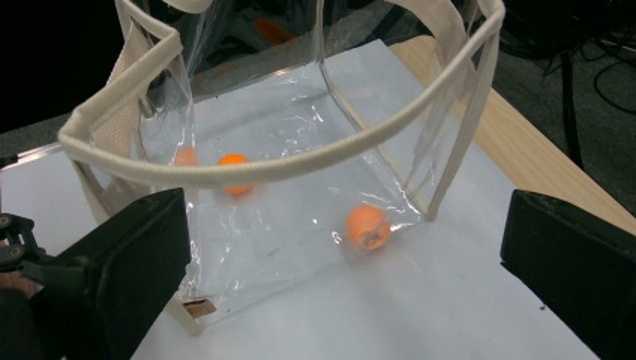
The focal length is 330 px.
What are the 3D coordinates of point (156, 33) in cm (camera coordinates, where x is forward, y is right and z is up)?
(18.5, -9.2, 8.3)

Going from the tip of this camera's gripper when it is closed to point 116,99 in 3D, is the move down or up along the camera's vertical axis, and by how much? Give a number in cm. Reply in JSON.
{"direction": "up", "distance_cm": 4.2}

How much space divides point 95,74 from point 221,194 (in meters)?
1.149

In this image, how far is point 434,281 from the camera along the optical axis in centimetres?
29.5

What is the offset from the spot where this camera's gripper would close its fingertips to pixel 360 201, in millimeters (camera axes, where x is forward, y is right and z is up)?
(225, 36, -17)

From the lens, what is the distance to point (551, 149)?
15.33 inches

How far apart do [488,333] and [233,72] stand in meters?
0.386

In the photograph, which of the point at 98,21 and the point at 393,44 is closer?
the point at 393,44

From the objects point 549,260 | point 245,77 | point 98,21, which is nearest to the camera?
point 549,260

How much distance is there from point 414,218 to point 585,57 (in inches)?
60.64

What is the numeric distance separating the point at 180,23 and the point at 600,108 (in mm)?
1520

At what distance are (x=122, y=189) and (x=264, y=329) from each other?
0.182m

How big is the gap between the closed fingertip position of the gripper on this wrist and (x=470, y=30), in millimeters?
157

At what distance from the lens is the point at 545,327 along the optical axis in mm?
272

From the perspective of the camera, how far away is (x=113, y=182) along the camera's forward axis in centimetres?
14.8

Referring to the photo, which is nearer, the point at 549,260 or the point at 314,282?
the point at 549,260

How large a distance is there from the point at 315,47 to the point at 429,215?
0.690ft

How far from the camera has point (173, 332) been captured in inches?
11.00

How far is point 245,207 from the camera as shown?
13.31 inches

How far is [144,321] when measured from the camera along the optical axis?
0.218 ft

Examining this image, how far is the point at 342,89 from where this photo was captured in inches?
16.45

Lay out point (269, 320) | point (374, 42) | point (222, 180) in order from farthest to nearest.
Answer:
point (374, 42) → point (269, 320) → point (222, 180)

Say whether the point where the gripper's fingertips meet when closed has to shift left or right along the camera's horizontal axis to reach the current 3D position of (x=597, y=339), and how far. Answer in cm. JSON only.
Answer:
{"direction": "right", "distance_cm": 4.8}

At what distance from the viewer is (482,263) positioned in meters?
0.302

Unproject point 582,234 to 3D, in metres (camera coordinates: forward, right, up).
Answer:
(0.067, 0.055, -0.011)

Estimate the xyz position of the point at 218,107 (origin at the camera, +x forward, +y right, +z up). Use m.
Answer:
(0.407, -0.124, 0.090)
